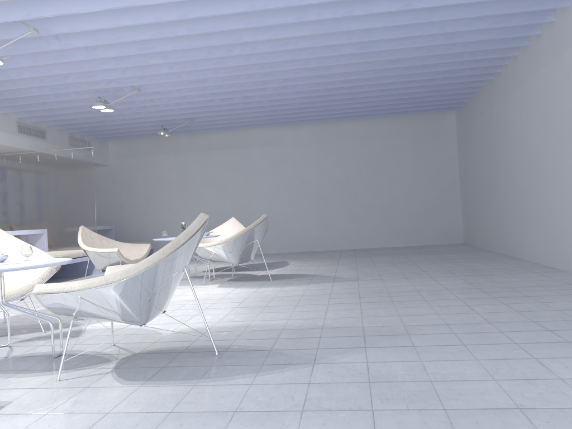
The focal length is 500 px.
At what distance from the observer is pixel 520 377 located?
78.8 inches

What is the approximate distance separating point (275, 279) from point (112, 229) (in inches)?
209

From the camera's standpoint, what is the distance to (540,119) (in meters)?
5.34

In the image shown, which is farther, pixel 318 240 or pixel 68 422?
pixel 318 240

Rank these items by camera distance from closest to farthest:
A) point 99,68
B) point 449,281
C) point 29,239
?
point 449,281
point 99,68
point 29,239

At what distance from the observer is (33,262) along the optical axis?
2893mm

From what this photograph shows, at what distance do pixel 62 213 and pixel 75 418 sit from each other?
651 centimetres

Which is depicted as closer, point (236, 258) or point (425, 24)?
point (425, 24)

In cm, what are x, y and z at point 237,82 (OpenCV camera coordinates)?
(-62, -168, 633)

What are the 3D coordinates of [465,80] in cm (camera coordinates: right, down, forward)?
(252, -188, 696)

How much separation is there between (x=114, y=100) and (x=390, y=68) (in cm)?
379

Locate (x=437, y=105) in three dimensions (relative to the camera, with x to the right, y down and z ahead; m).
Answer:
(2.66, -1.92, 8.71)

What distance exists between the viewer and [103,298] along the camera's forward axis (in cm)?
227

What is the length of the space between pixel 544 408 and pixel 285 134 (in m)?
8.52

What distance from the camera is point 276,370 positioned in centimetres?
230

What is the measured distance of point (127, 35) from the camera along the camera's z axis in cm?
466

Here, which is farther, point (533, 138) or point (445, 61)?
point (445, 61)

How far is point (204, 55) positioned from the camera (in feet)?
17.3

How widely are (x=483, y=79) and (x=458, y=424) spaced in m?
6.31

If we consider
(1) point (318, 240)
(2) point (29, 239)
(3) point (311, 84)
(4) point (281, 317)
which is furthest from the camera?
(1) point (318, 240)

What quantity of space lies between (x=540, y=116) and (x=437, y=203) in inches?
167

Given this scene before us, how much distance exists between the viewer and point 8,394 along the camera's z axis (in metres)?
2.19

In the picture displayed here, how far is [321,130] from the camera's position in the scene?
9.77 m
